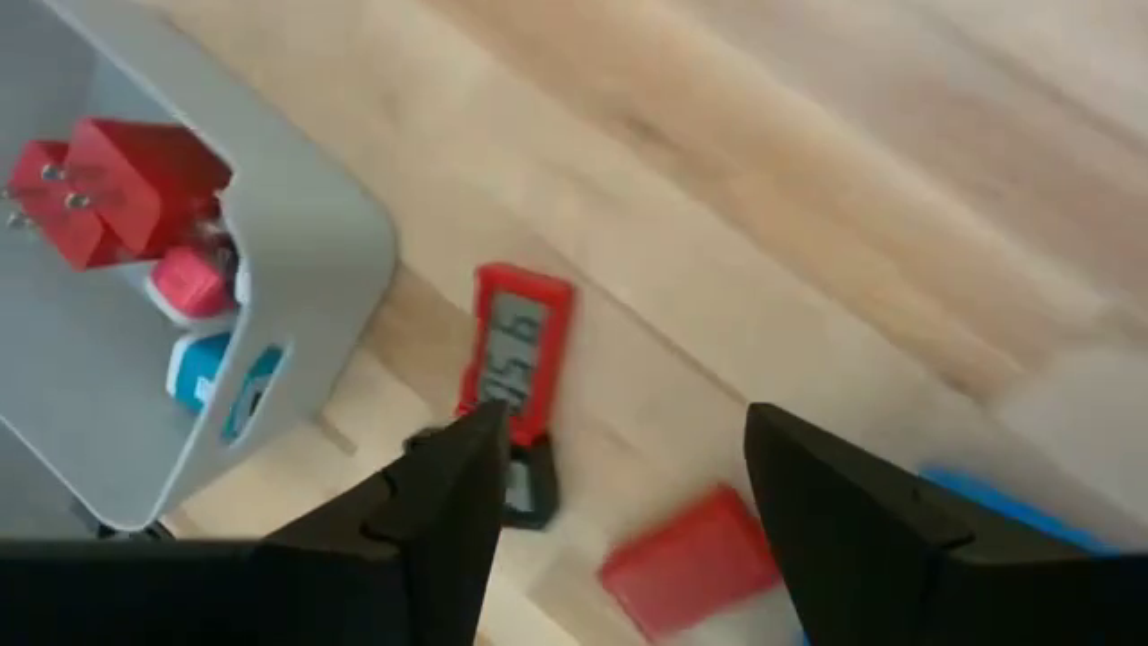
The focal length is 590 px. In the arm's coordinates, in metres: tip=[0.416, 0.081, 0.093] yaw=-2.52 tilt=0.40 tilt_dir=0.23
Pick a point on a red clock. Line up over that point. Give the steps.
Red clock: pixel (524, 298)
Where the gripper would land: (715, 320)
Gap right in the picture ≈ -0.068 m
Gap up in the picture ≈ 0.005 m
Picture right, in the arm's axes = (cos(yaw), sin(yaw)) = (cos(-2.52), sin(-2.52)) = (-0.813, -0.582)
Picture up, in the arm's axes = (-sin(yaw), cos(yaw)) = (0.582, -0.813)
Move = gap right * picture right + gap up * picture up = -0.068 * (-0.813, -0.582) + 0.005 * (0.582, -0.813) = (0.058, 0.036) m
Goal = tip + move = (0.416, 0.081) + (0.058, 0.036) = (0.474, 0.117) m
Length of the move = sqrt(0.058^2 + 0.036^2) = 0.068 m
Already lined up (within 0.02 m)? 0.068 >= 0.02, so no
